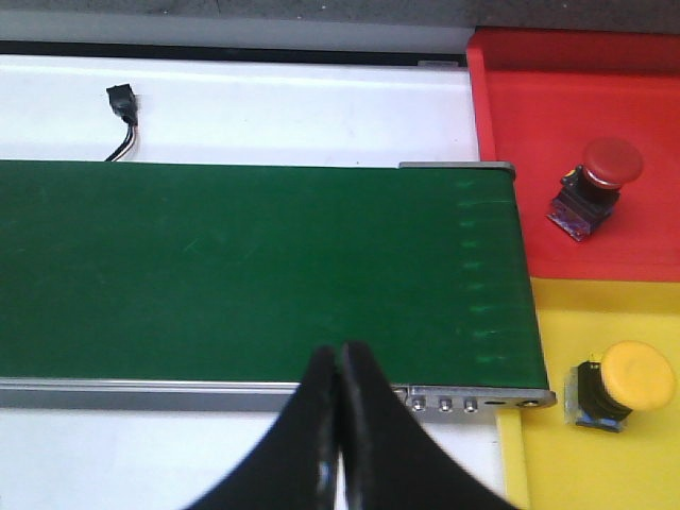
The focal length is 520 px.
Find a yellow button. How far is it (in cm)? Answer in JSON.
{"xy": [639, 377], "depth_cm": 27.6}
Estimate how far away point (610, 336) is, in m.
0.37
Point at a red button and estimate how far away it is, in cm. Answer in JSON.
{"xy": [612, 159], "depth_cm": 34.8}
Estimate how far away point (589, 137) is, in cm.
45.8
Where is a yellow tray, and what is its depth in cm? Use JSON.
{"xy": [581, 468], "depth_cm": 32.5}
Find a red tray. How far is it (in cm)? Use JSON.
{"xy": [554, 90], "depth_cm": 48.4}
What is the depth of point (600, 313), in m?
0.38
